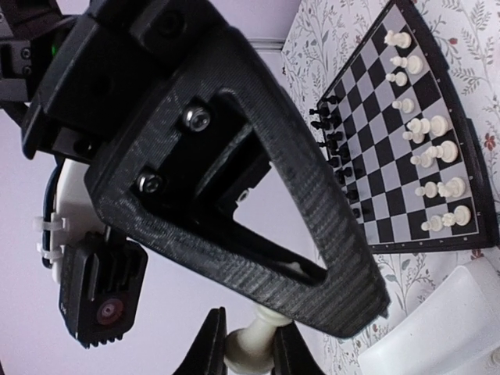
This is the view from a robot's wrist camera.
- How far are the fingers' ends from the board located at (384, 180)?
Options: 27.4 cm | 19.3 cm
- 27.4 cm
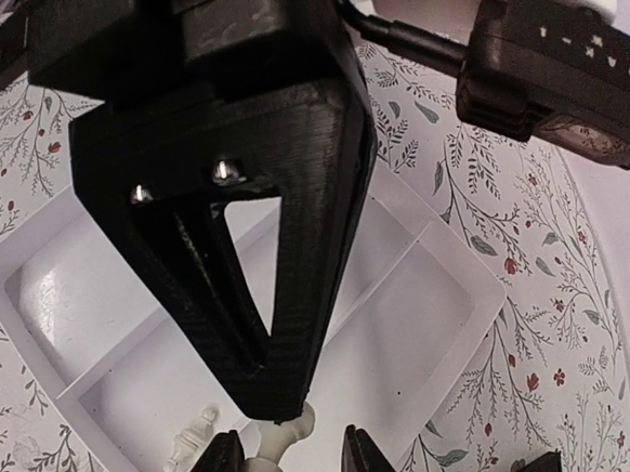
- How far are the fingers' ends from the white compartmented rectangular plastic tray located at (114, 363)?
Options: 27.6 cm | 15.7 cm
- 15.7 cm
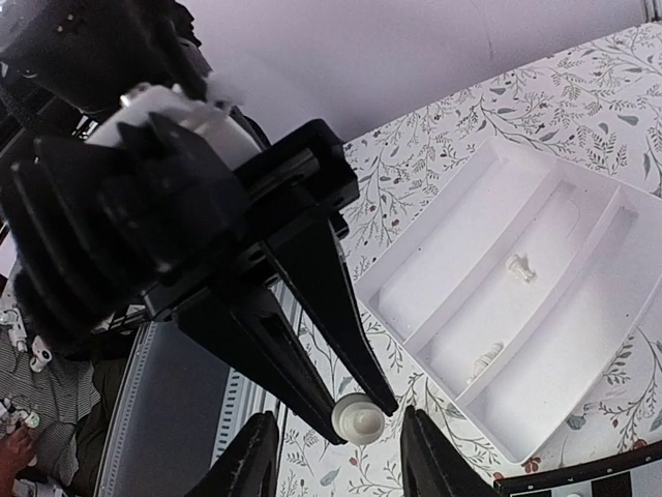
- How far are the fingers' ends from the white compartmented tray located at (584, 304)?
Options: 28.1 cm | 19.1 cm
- 28.1 cm
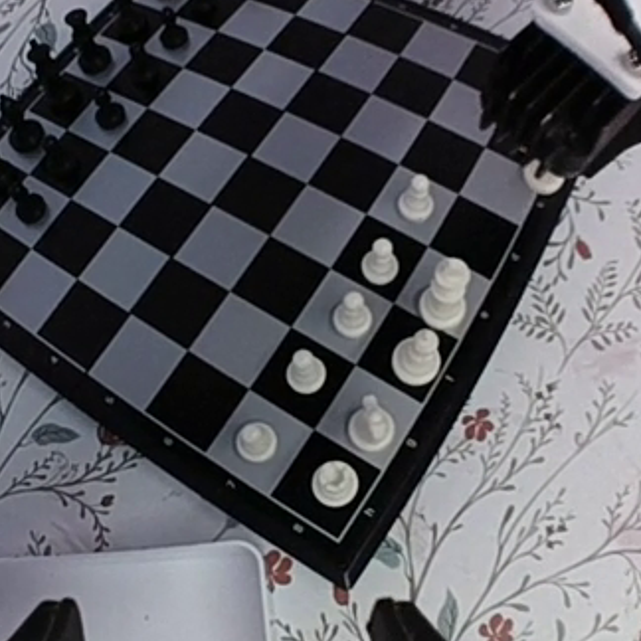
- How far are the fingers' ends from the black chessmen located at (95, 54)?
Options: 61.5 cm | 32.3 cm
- 32.3 cm
